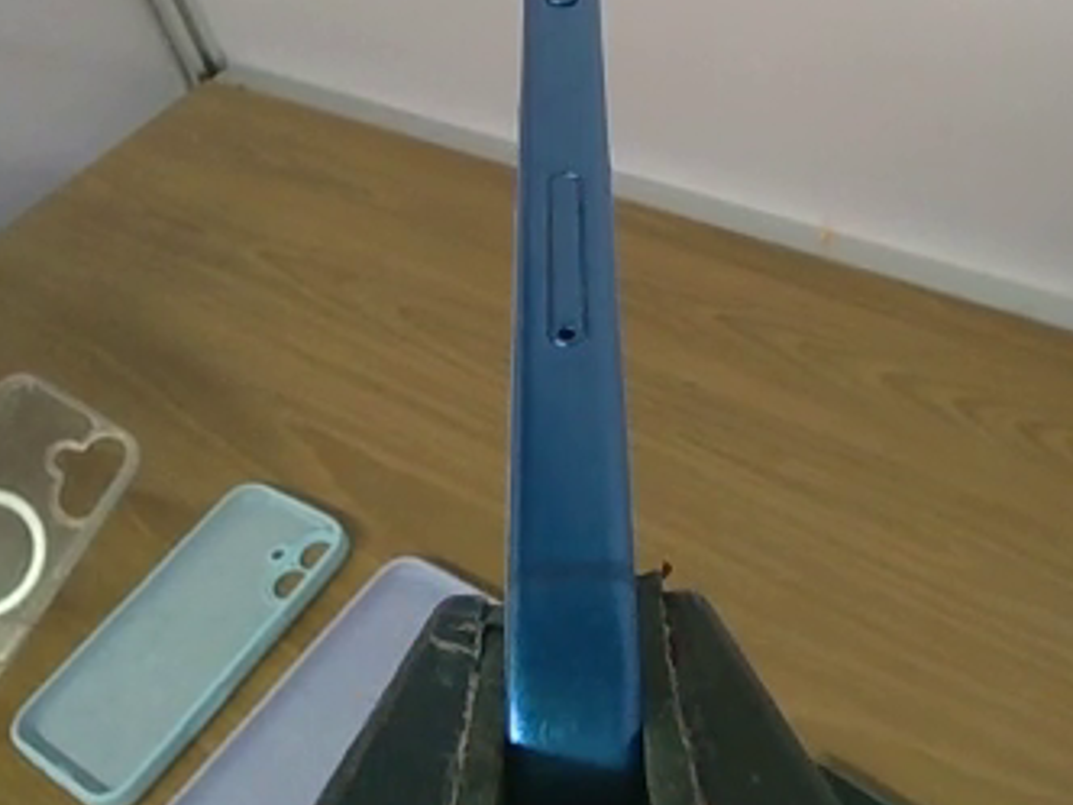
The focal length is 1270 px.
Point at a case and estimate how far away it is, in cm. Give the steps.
Location: (105, 725)
Edge pixels: (55, 779), (310, 509)
Apparent span = √((310 − 55)² + (779 − 509)²) = 371 px
Physical span ≈ 15.2 cm
Depth = focal length × physical span ÷ apparent span = 1270 × 15.2 ÷ 371 = 52.0 cm
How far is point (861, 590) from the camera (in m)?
0.499
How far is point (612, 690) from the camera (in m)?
0.074
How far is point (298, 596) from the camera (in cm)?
55.3
